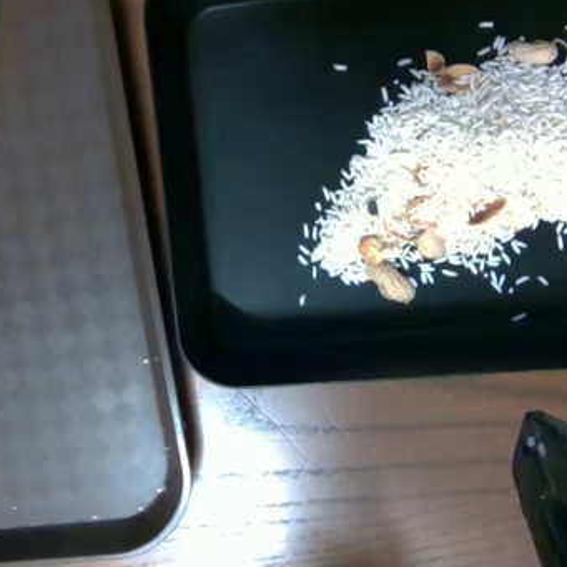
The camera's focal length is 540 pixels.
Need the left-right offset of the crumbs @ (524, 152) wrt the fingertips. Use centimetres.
13.1 cm right
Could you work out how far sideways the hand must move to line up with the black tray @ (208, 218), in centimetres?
1.6 cm left
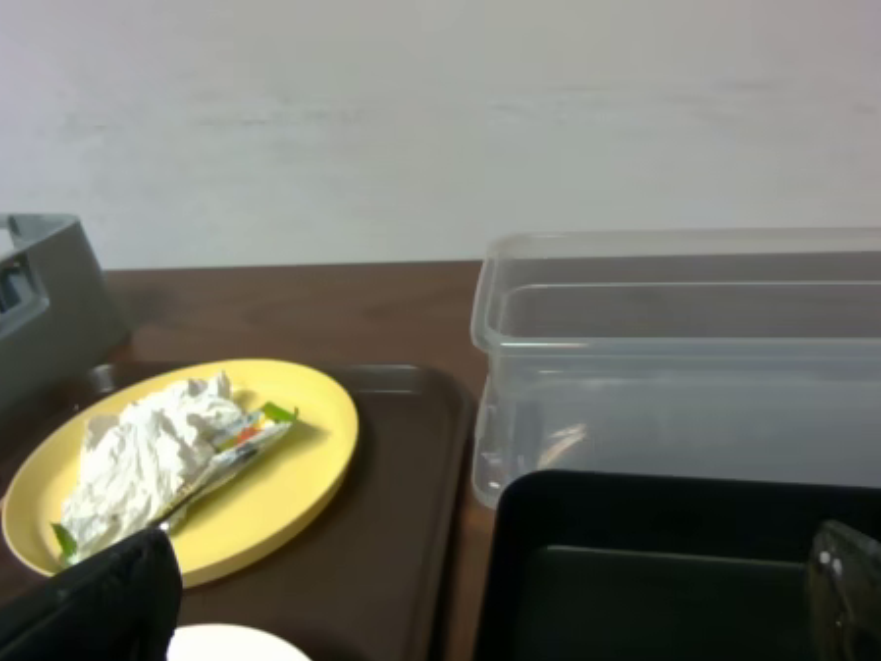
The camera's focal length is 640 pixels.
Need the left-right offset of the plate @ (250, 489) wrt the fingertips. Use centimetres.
12.6 cm left
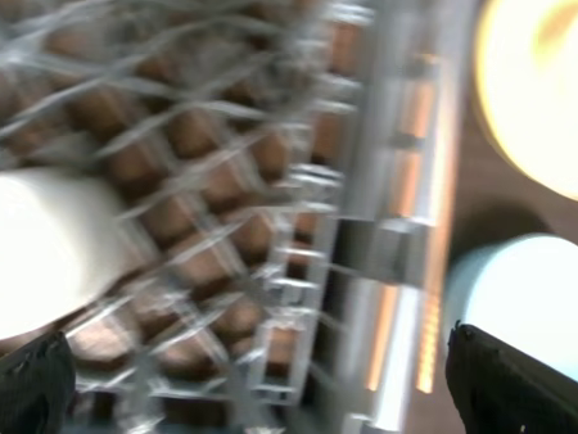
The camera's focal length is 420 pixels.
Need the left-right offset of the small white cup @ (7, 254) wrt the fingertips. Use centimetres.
8.6 cm left
